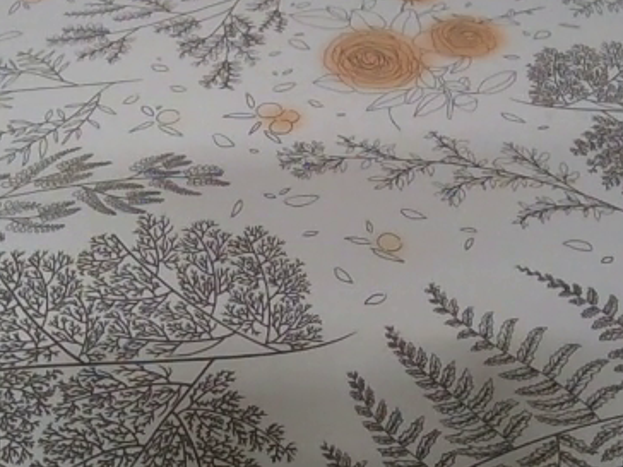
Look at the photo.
(1) I want to know how far point (100, 346) is from the camera. Tell me briefly.
Solution: 182 millimetres, roughly.
(2) Depth to point (96, 194), please. Tell me briefly.
Solution: Approximately 217 millimetres.
(3) how far apart point (298, 301) and point (271, 284)
Tell me briefly.
Solution: roughly 10 millimetres
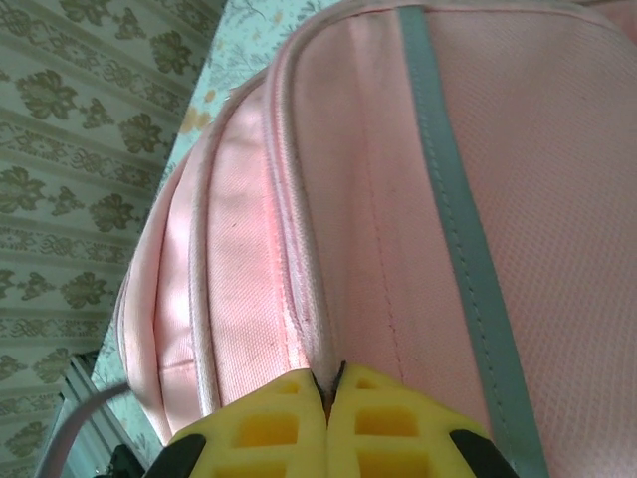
(4) I want to know how far point (542, 204) is from the camera. Tell me briefly.
Solution: 107 millimetres, roughly.
(5) Depth to point (51, 39), please. Tell me briefly.
Solution: Approximately 514 millimetres.
(6) how far apart point (215, 365) and point (88, 234)
Tell me briefly.
Solution: roughly 630 millimetres
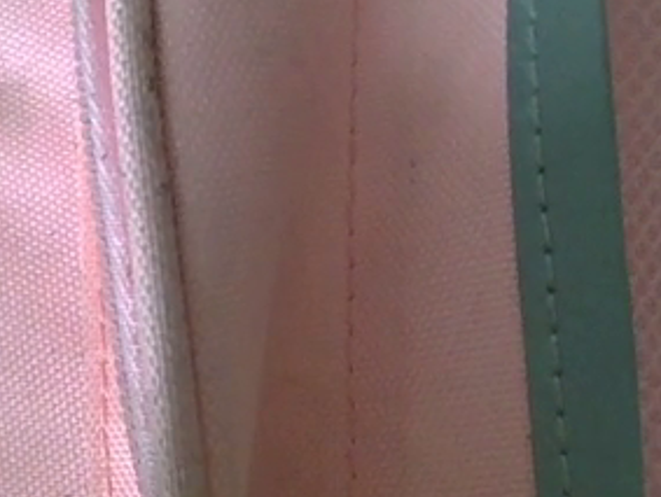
(7) I want to know how far point (232, 432) is from the camera. Tell me briefly.
Solution: 89 millimetres, roughly.
(8) Depth to point (204, 155), please. Tell me briefly.
Solution: Approximately 92 millimetres.
(9) how far apart point (204, 155) and point (232, 432)
Tell me briefly.
Solution: roughly 28 millimetres
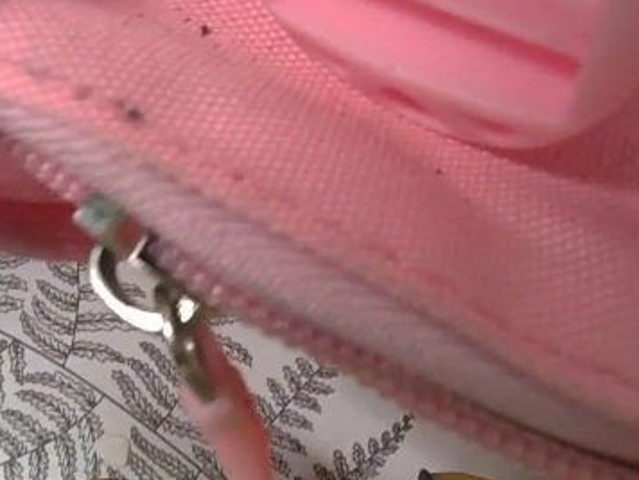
(10) I want to know how far point (395, 441) is from the camera. Tell me briefly.
Solution: 130 millimetres, roughly.
(11) Depth to point (148, 360), please. Tell me briefly.
Solution: Approximately 140 millimetres.
(12) how far apart point (295, 358) and point (61, 270)
Tell me briefly.
Solution: roughly 56 millimetres
